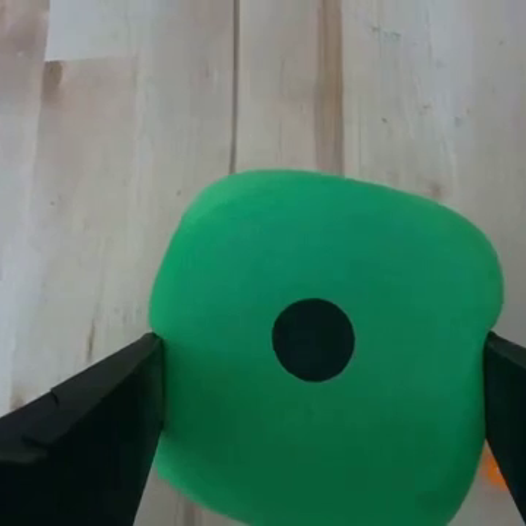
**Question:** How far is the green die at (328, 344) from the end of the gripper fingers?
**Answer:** 13 mm.

